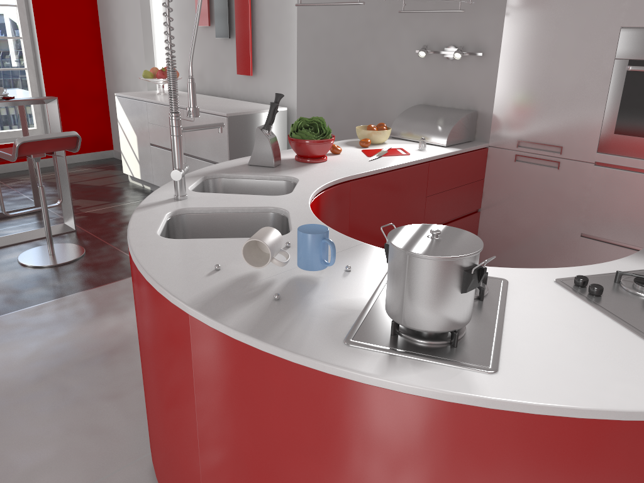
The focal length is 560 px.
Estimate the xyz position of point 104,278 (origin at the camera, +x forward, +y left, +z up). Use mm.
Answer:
(3484, 1361, -230)

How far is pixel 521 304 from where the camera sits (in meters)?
1.30

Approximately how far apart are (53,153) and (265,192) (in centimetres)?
215

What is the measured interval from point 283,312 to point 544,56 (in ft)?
7.77

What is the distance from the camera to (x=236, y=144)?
4330 millimetres

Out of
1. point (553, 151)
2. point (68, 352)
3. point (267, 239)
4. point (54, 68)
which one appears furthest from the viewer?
point (54, 68)

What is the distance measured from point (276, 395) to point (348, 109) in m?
3.09

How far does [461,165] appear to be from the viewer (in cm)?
309

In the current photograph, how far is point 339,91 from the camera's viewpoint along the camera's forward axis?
397 centimetres

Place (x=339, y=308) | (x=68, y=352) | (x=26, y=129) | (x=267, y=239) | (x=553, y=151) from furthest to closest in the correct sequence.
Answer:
(x=26, y=129) → (x=553, y=151) → (x=68, y=352) → (x=267, y=239) → (x=339, y=308)

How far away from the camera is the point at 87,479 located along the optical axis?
1930 millimetres

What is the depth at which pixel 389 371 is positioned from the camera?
103 cm

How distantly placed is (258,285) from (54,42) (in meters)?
5.78

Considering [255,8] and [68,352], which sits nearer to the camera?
[68,352]

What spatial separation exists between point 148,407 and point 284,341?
823mm

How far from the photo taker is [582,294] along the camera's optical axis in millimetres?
1344

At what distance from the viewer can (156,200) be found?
2.03m

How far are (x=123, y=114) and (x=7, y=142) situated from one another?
1.59m

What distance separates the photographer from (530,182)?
3.13 meters

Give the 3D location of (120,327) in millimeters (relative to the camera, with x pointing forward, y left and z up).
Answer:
(2912, 1052, -451)

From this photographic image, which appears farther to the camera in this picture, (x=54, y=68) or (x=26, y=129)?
(x=54, y=68)

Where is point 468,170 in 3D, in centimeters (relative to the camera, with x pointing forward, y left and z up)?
(316, -83, 40)
